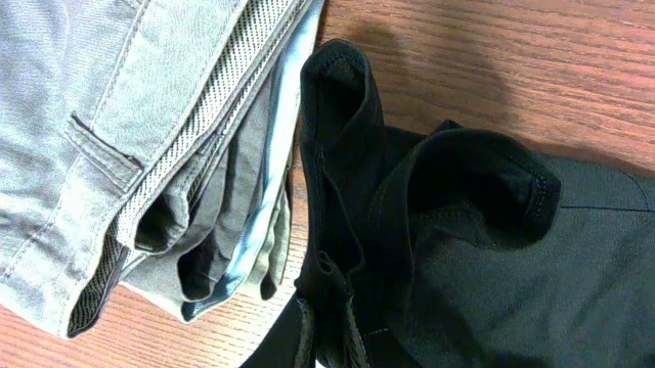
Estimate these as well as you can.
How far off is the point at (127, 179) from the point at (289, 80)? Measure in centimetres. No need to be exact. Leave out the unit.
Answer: 9
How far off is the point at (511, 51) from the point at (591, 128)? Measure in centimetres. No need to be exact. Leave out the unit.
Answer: 6
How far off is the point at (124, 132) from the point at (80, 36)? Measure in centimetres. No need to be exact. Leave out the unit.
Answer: 4
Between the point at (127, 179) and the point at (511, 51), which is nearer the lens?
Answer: point at (127, 179)
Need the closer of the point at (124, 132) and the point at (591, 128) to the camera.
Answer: point at (124, 132)
